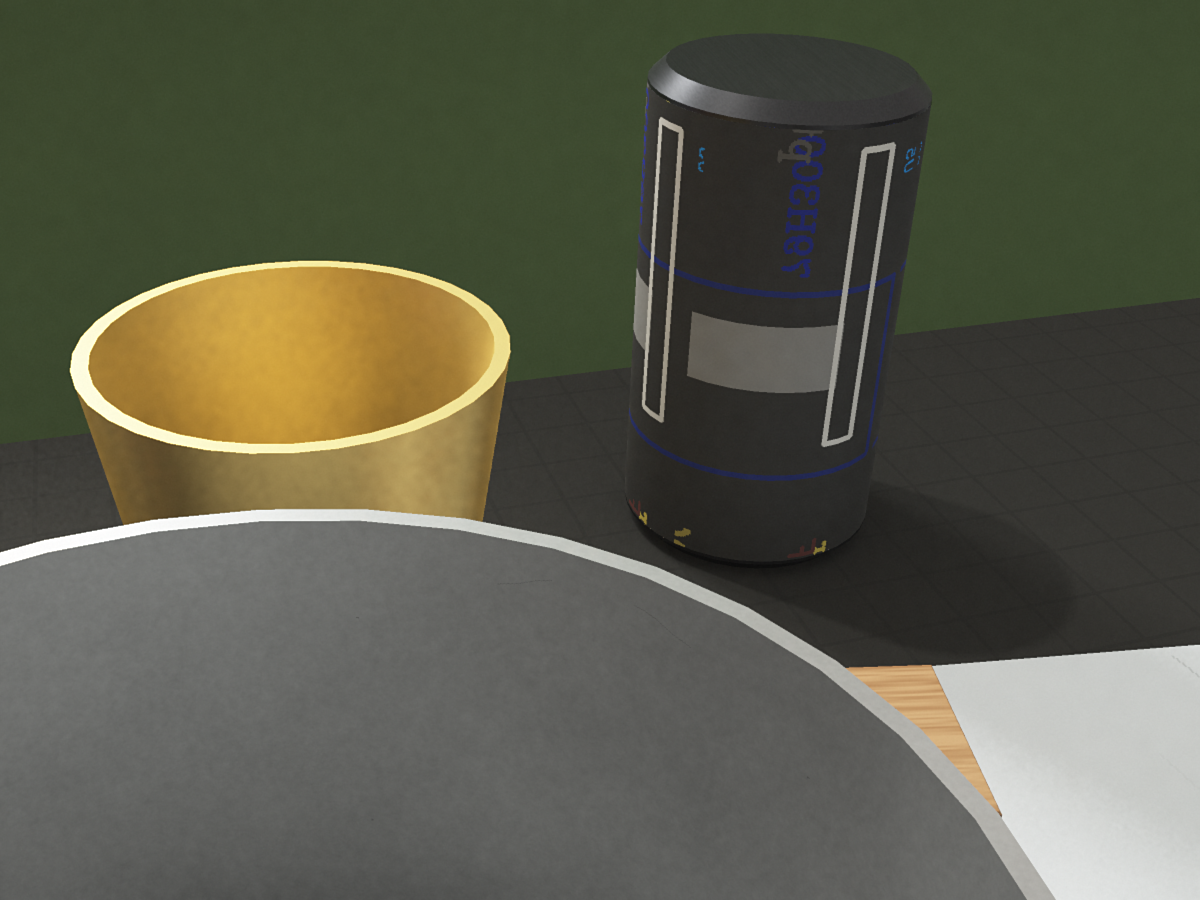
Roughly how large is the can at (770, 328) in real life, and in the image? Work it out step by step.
True span ≈ 13.2 cm
Edges: (752, 567), (793, 35)
Span in pixels = sqrt((793 - 752)^2 + (567 - 35)^2) = 534 px
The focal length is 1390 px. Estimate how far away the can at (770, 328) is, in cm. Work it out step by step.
Distance from the camera = focal length * true span / span in pixels = 1390 * 13.2 / 534 = 34.4 cm
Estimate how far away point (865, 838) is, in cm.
17.5
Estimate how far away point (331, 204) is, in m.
0.650
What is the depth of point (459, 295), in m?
0.289
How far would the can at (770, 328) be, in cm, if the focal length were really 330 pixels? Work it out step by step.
Distance from the camera = focal length * true span / span in pixels = 330 * 13.2 / 534 = 8.2 cm
